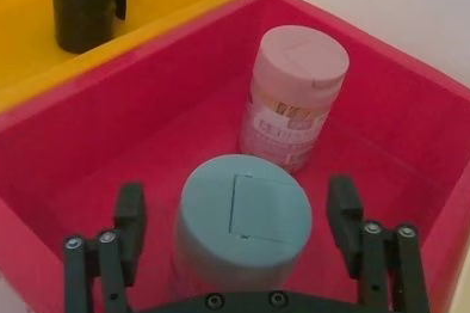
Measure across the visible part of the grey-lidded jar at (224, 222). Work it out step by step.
True span ≈ 4.8 cm
Endpoints: (177, 222), (311, 222)
Span in pixels = 311 − 177 = 134 px
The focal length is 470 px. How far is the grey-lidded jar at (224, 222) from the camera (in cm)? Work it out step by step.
Depth = focal length × true span ÷ span in pixels = 470 × 4.8 ÷ 134 = 16.8 cm
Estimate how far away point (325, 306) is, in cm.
11.0
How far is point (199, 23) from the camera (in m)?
0.280
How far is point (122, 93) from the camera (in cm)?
24.9
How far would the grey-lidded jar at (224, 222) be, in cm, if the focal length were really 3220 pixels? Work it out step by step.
Depth = focal length × true span ÷ span in pixels = 3220 × 4.8 ÷ 134 = 115.3 cm
